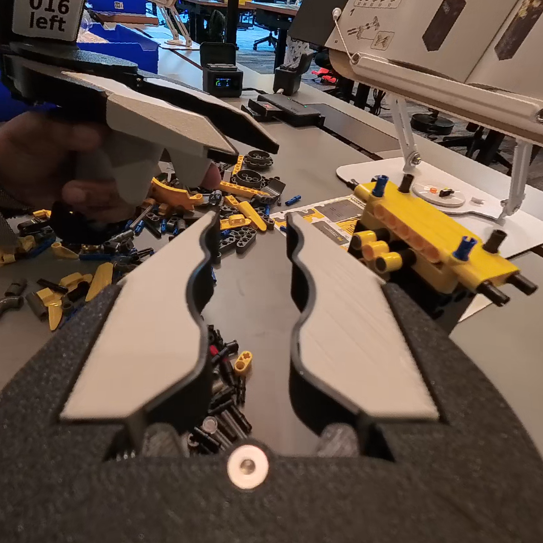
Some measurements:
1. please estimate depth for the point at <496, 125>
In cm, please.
About 27.6 centimeters from the camera.
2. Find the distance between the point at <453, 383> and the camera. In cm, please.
7.2 centimeters or so.
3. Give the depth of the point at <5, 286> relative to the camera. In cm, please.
It's 24.5 centimeters away.
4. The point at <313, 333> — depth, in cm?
Its depth is about 8.2 centimeters.
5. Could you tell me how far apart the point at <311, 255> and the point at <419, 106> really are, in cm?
My estimate is 414.7 centimeters.
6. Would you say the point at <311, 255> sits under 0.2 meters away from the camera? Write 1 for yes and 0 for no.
1
